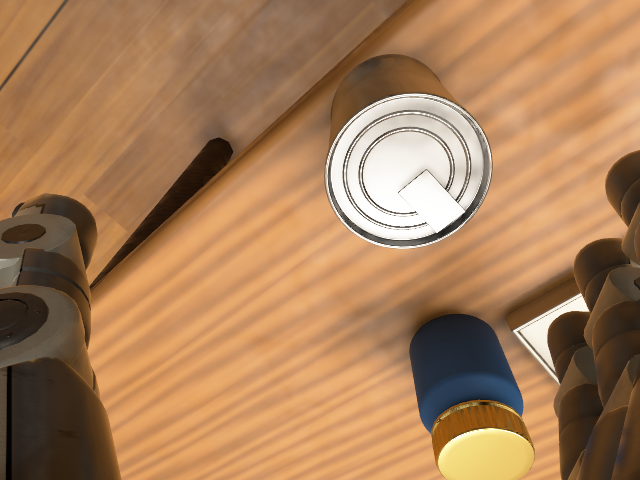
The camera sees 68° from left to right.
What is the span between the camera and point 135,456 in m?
0.405

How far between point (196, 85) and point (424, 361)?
0.935 m

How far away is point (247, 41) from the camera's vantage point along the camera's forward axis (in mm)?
1006

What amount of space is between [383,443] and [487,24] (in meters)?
0.309

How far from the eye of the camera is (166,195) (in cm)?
83.2

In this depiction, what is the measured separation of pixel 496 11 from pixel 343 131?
4.72 inches

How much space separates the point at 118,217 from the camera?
122.9 cm

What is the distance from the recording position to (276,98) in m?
1.062

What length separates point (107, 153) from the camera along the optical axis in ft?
3.755

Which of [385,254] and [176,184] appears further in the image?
[176,184]

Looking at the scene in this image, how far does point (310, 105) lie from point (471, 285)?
0.152 m

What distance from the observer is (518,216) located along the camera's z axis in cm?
27.9

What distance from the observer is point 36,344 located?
9.1 centimetres

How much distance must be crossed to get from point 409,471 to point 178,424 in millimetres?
195

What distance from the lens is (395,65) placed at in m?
0.213

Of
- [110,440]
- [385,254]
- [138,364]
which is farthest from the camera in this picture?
[138,364]

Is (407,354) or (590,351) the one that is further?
(407,354)

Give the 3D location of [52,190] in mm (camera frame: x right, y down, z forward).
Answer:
(-677, -125, 1200)

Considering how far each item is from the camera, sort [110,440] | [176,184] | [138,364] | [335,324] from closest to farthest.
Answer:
[110,440] < [335,324] < [138,364] < [176,184]

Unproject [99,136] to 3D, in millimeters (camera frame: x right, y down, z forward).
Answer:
(-523, -245, 1125)

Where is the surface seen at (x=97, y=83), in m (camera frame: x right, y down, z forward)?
(-0.499, -0.351, 1.064)

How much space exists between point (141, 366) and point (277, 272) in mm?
136
